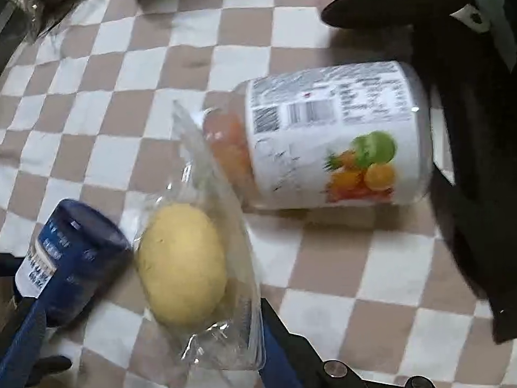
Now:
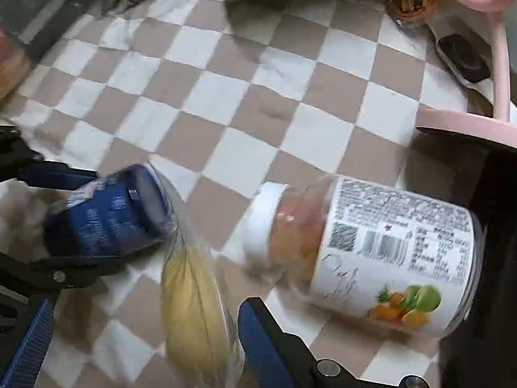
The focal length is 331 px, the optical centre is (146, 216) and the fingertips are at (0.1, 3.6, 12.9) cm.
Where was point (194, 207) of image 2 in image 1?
[142, 168]
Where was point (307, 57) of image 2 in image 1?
[213, 9]
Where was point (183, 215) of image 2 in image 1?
[134, 179]
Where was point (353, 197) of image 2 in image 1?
[266, 85]
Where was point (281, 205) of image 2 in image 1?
[206, 126]
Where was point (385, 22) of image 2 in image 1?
out of view
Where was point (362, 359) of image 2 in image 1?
[356, 259]
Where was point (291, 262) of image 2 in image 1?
[242, 181]
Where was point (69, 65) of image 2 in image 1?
[13, 89]
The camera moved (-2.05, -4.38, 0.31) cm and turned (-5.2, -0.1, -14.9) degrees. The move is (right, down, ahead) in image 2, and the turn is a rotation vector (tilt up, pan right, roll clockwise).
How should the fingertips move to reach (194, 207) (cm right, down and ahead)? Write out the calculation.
Match in image 1: (142, 168)
Lens distortion: small
With the camera's turn undone = (142, 168) rotated by (5.2, 0.1, 14.9) degrees = (159, 138)
Disparity in y = 138 − 207 = -69 px
Pixels from centre = 138 − 216 = -78 px
Depth = (focal length × move down − pixels from centre × move ahead) / disparity = (331 × (-4.38) − (-78) × 0.31) / (-69) = (-1449.78 − (-24.18)) / (-69) = -1425.6 / (-69) = 20.7 cm
Right of the camera = (x − centre x) × depth / focal length = (194 − 146) × 20.7 / 331 = 3.0 cm
Down from the camera = (y − centre y) × depth / focal length = (207 − 216) × 20.7 / 331 = -0.6 cm
Offset = (right, down, depth) − fingertips = (3.0, -0.6, 20.7) − (0.1, 3.6, 12.9) = (2.9, -4.2, 7.8) cm
Between the fingers? no
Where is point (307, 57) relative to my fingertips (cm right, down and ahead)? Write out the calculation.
Match in image 1: (213, 9)
Lens distortion: too large to triangulate
Depth ≈ 18.5 cm
Right of the camera ≈ 10.8 cm
Down from the camera ≈ -10.7 cm
Offset = (right, down, depth) − fingertips = (10.8, -10.7, 18.5) − (0.1, 3.6, 12.9) = (10.7, -14.3, 5.6) cm
Between the fingers? no
